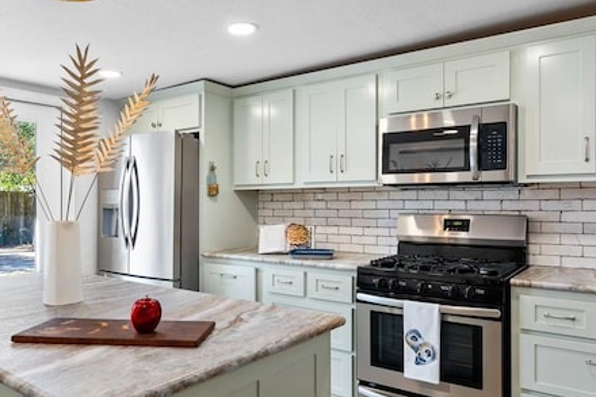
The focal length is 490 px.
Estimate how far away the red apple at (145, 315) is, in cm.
135.9
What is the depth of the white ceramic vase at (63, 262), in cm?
178.5
